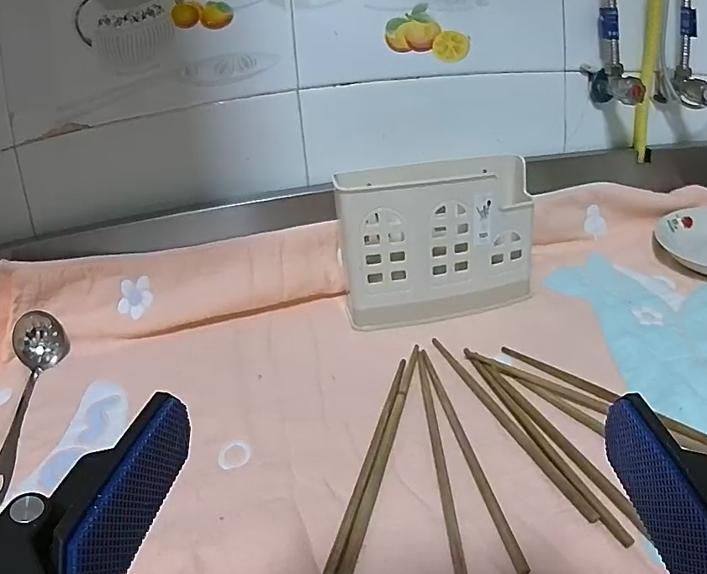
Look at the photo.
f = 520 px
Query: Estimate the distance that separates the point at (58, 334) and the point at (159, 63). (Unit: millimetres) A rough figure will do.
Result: 305
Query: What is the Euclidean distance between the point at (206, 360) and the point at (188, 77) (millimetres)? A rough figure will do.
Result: 286
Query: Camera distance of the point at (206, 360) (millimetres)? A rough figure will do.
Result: 480
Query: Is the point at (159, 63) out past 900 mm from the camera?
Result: No
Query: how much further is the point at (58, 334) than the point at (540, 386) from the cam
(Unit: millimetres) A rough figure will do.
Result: 106
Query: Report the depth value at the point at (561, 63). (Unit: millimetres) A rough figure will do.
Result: 561
